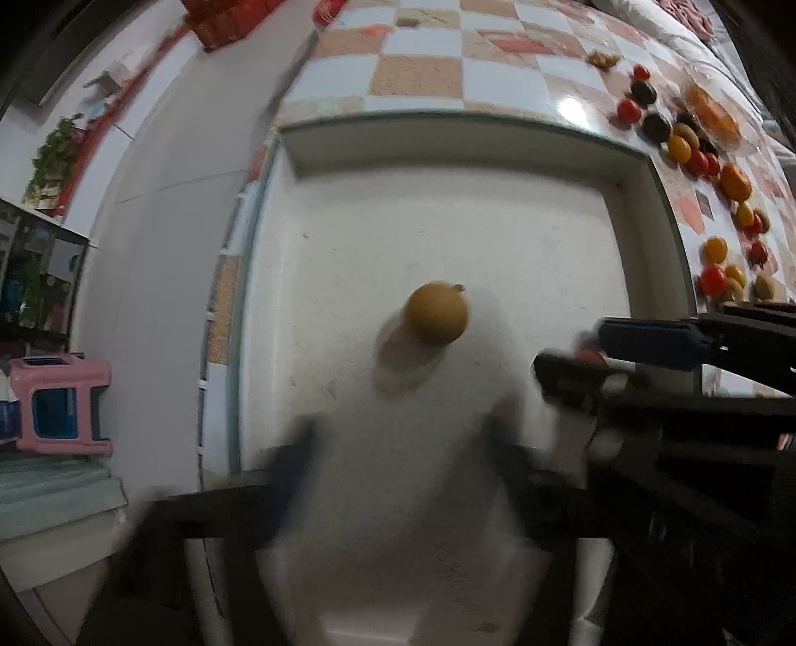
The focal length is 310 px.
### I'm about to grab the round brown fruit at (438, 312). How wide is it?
25 mm, roughly.

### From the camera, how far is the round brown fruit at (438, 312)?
Its depth is about 111 mm.

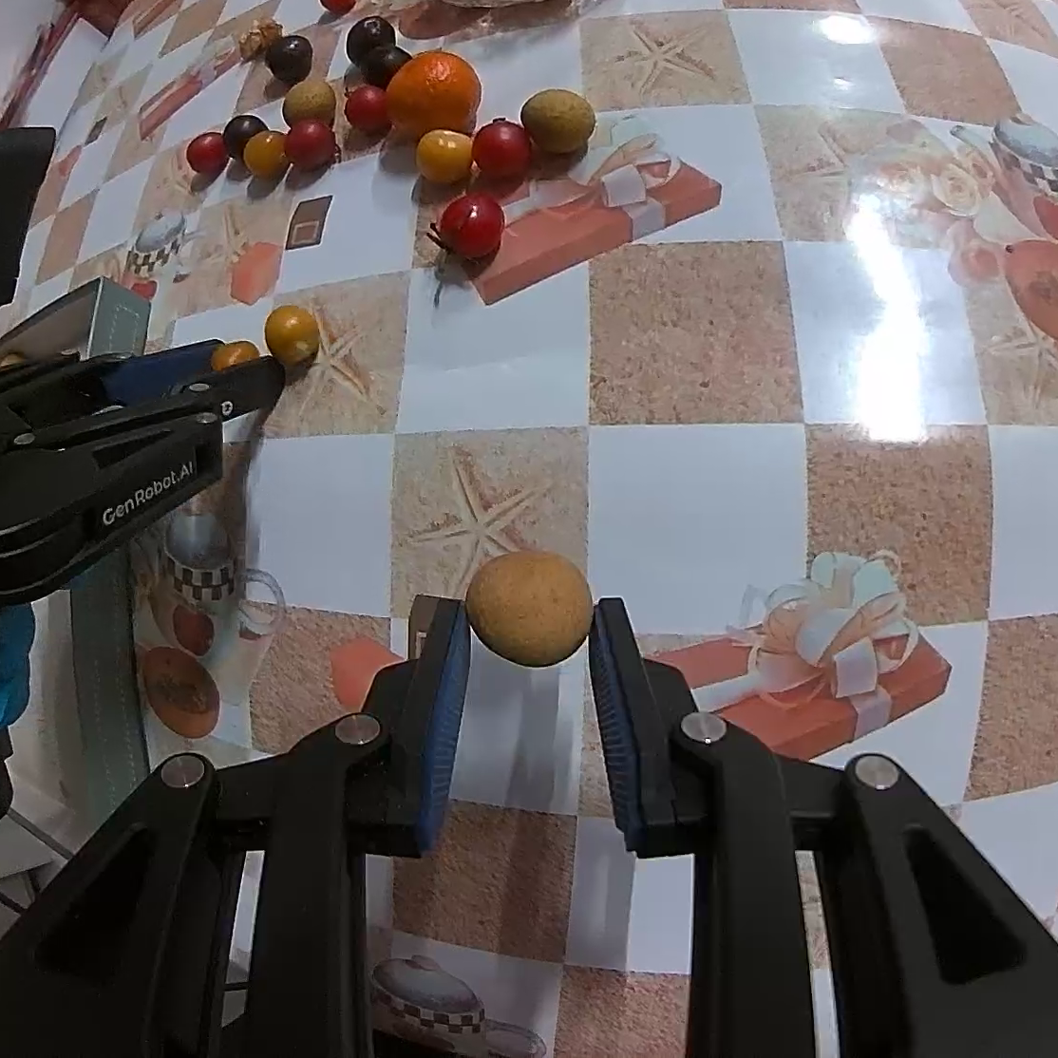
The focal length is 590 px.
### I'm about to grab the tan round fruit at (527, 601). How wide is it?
25 mm, roughly.

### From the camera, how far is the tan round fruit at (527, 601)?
Its depth is about 112 mm.

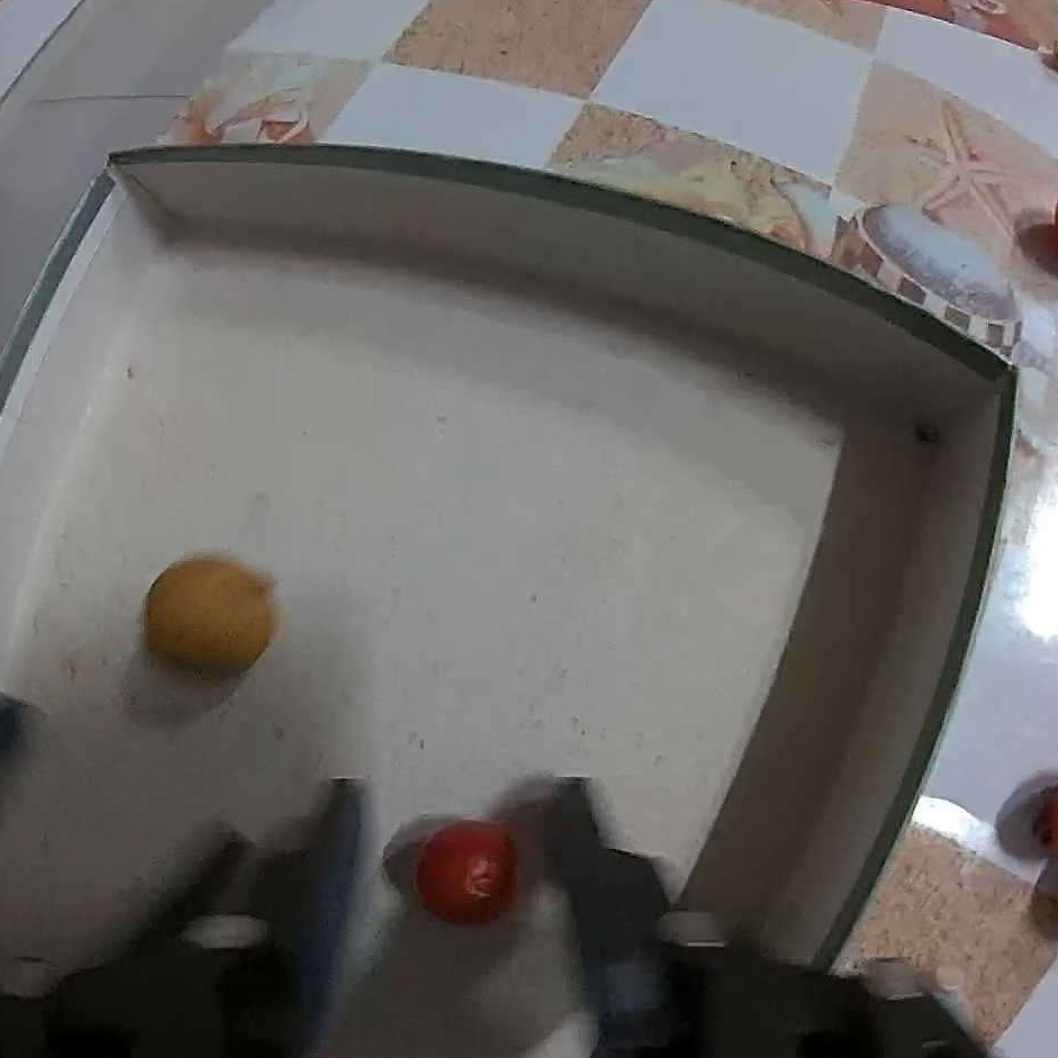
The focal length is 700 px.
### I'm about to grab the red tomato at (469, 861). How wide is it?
19 mm, roughly.

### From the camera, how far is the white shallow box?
Its depth is about 134 mm.

